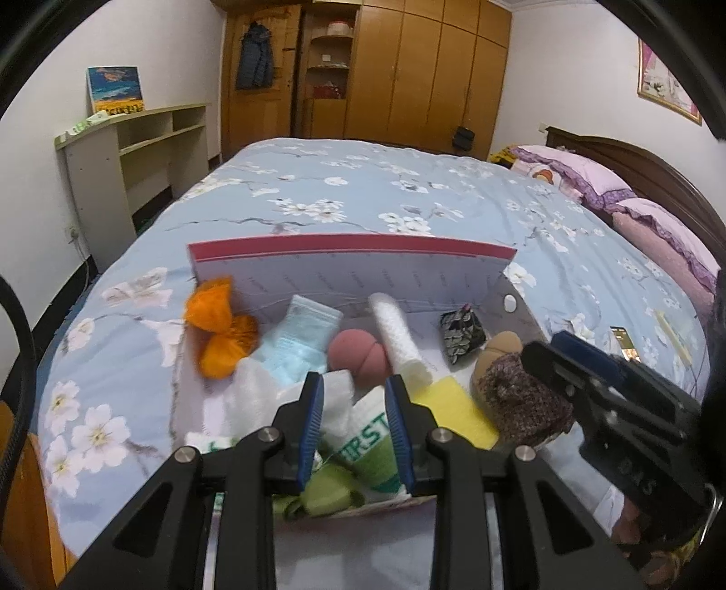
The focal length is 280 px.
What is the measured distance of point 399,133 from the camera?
2.35 meters

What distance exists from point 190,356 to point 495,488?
0.609ft

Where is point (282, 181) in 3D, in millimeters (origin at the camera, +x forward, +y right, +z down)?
(539, -148, -277)

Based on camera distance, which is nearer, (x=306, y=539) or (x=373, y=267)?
(x=306, y=539)

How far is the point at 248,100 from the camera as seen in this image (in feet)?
7.43

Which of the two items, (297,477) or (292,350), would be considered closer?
(297,477)

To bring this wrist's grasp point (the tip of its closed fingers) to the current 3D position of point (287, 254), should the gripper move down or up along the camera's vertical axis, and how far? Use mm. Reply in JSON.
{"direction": "up", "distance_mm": 75}

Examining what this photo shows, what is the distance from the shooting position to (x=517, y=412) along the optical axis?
0.523 ft

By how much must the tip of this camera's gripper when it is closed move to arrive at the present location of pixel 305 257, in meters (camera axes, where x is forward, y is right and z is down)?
(0.068, -0.033, -0.073)

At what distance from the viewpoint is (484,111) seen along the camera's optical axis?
214.1 cm

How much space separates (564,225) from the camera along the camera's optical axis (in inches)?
26.39

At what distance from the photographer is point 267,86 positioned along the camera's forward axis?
214.1cm

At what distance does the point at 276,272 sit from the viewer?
0.664ft

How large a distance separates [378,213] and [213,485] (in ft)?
1.46

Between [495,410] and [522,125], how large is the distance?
2.93 m

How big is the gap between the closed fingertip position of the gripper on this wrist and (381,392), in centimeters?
4.2

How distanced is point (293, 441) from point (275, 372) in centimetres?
10.6

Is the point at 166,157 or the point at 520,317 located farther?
the point at 166,157

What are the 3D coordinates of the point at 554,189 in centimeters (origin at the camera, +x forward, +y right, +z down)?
(94.5, 94.4, -56.2)

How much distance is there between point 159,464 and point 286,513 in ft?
0.38

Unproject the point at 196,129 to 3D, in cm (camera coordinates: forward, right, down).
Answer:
(143.8, -110.1, -129.0)

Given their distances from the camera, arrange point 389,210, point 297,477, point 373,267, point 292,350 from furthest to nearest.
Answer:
1. point 389,210
2. point 373,267
3. point 292,350
4. point 297,477

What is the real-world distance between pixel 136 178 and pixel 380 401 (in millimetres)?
1929

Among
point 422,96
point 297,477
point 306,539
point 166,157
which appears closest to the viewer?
point 297,477

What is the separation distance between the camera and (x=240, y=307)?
0.718 feet

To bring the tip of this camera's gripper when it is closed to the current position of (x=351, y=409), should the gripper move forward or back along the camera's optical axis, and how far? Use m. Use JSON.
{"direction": "forward", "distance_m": 0.022}

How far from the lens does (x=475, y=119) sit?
7.265 ft
